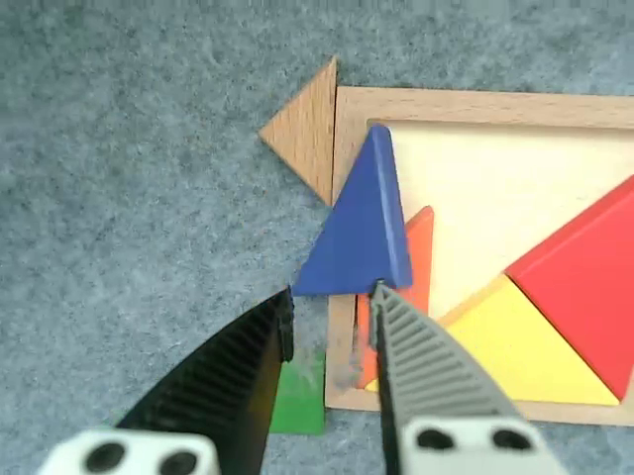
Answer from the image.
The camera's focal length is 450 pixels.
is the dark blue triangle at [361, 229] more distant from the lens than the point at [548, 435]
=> no
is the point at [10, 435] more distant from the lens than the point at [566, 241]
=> yes
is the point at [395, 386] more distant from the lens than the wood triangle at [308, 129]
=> no
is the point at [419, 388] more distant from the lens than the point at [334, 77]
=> no
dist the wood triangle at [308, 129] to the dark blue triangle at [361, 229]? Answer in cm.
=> about 3.6 cm
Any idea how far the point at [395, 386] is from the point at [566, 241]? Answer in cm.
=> about 9.4 cm
